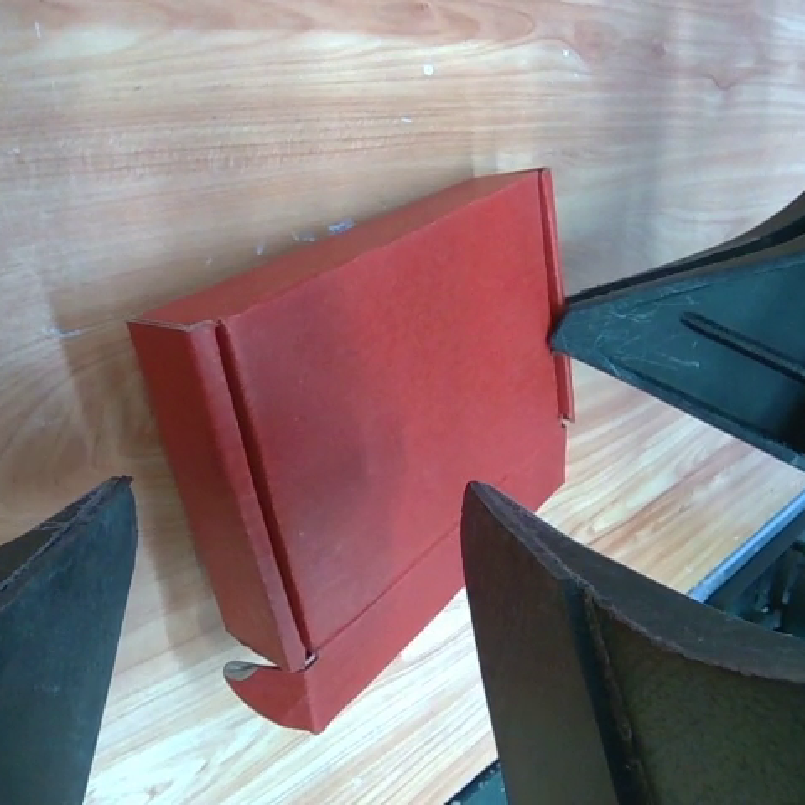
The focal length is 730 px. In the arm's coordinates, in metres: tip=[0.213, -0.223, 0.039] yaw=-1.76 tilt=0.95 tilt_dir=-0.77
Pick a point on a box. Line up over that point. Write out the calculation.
Box: at (356, 378)
Where the gripper would land: (296, 494)
Error right in the image ≈ 0.018 m
Error up in the image ≈ 0.023 m
Image right, in the arm's axes = (cos(yaw), sin(yaw)) = (cos(-1.76), sin(-1.76)) = (-0.188, -0.982)
Image up, in the arm's axes = (-sin(yaw), cos(yaw)) = (0.982, -0.188)
Move = error right · image right + error up · image up = 0.018 · (-0.188, -0.982) + 0.023 · (0.982, -0.188) = (0.019, -0.022) m
New position = tip + move = (0.213, -0.223) + (0.019, -0.022) = (0.232, -0.245) m
Length of the move = √(0.019² + (-0.022)²) = 0.029 m
Lined up already (within 0.02 m)? 0.029 ≥ 0.02, so no
